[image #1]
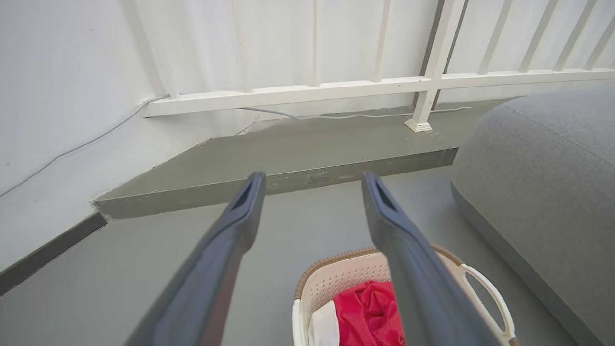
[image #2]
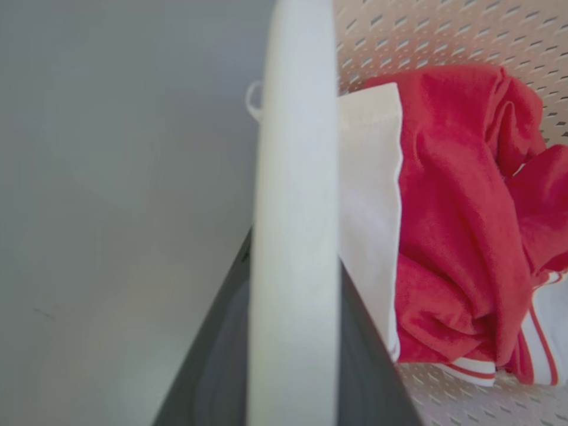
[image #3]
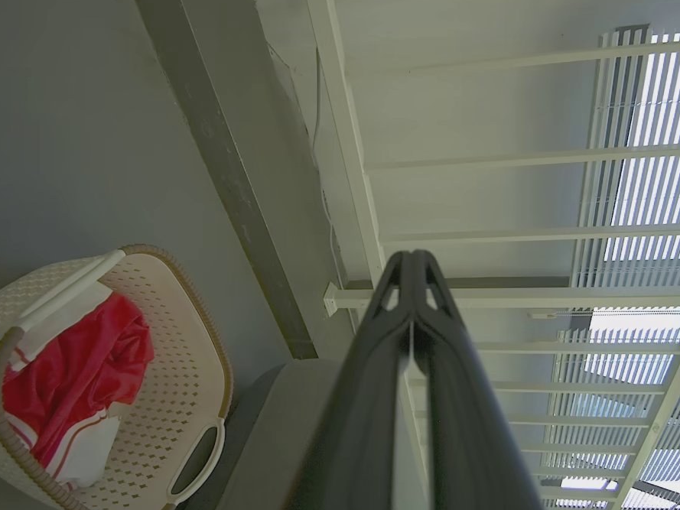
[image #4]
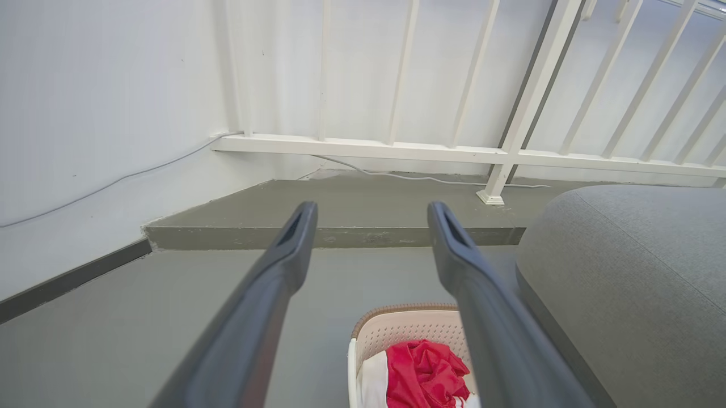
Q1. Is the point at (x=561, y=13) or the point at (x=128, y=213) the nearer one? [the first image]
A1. That's the point at (x=128, y=213).

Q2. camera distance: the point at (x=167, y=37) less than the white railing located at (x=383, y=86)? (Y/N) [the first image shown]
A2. Y

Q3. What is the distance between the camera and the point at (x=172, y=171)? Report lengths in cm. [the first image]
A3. About 67.4 cm from the camera.

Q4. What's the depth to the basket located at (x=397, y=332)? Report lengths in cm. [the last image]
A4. Around 48.8 cm.

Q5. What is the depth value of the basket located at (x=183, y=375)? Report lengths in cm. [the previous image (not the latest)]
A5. Approximately 56.5 cm.

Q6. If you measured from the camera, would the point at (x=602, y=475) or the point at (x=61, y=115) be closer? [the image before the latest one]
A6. The nearer one is the point at (x=61, y=115).

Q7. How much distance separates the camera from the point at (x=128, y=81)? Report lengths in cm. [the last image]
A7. 50.6 cm from the camera.

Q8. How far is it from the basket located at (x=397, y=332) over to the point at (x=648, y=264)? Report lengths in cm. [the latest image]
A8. 40.3 cm or so.

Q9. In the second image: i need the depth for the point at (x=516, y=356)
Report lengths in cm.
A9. I'd say 14.8 cm.

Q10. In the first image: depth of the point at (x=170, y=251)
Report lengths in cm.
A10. The camera is 55.7 cm from the point at (x=170, y=251).

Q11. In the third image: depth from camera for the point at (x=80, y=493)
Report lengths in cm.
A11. Estimated at 45.5 cm.

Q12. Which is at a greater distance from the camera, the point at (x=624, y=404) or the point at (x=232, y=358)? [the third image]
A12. The more distant is the point at (x=624, y=404).

